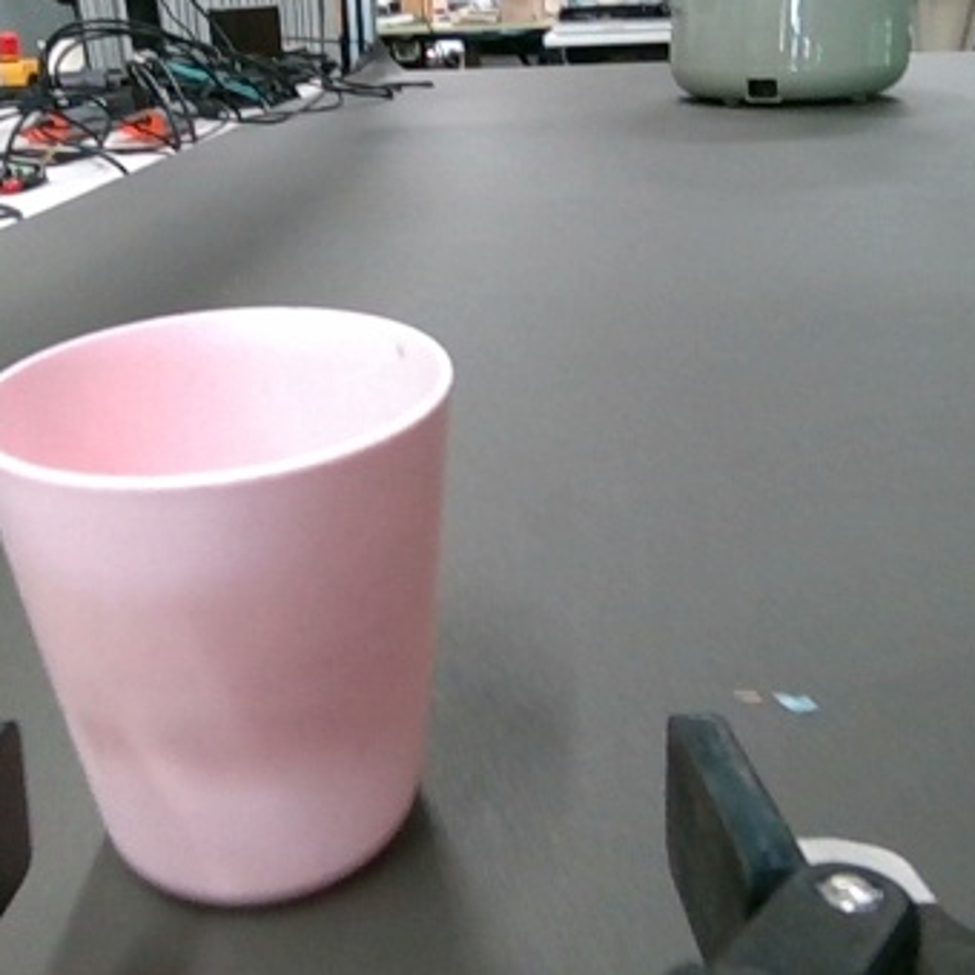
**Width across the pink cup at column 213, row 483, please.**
62 millimeters

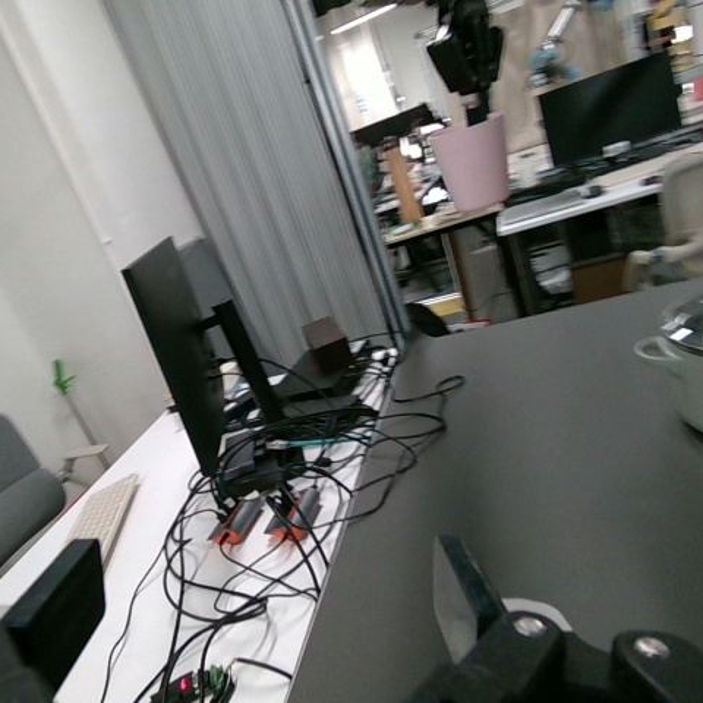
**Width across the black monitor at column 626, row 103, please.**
305 millimeters

